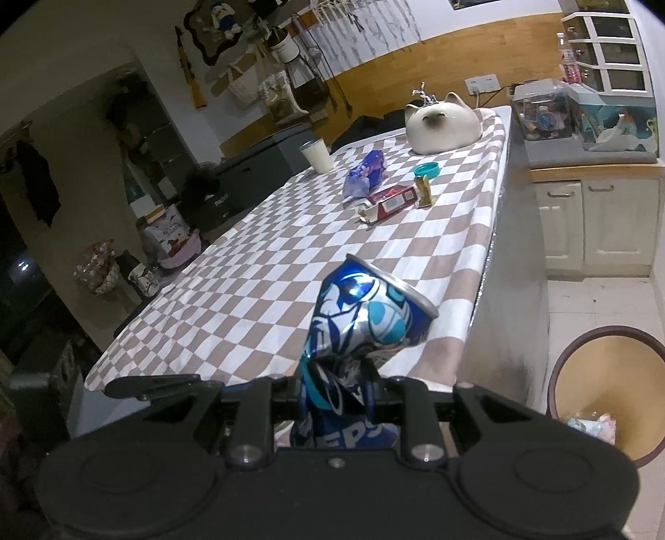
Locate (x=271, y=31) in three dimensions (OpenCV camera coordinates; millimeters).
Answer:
(-429, -1607, 1406)

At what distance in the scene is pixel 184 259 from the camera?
2.25 metres

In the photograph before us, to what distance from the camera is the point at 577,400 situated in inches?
17.90

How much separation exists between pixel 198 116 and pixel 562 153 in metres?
2.65

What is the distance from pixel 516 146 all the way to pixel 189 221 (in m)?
2.41

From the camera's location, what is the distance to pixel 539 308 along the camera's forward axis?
0.67 meters

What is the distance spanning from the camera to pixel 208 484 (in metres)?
0.04

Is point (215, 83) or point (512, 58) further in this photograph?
point (215, 83)

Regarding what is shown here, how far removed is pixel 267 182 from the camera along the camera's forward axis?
6.128 feet

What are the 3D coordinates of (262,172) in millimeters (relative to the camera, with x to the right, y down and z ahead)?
(-489, -738, 1833)

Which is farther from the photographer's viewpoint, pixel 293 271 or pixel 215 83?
pixel 215 83

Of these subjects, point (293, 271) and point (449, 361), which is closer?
point (449, 361)

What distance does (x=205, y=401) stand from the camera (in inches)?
3.01

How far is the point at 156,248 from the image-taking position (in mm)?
2254

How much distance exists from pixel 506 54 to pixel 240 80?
1.75m

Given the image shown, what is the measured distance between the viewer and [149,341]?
0.51 meters

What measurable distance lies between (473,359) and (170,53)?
3052mm

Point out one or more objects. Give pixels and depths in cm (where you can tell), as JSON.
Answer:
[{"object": "white cup", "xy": [317, 154], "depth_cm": 87.6}, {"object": "blue wrapper", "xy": [366, 172], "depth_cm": 55.2}, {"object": "red carton", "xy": [390, 202], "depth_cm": 45.0}, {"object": "checked tablecloth", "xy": [249, 270], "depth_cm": 54.5}, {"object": "teal lid", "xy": [427, 169]}, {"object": "crushed blue can", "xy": [357, 332], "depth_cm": 11.3}]
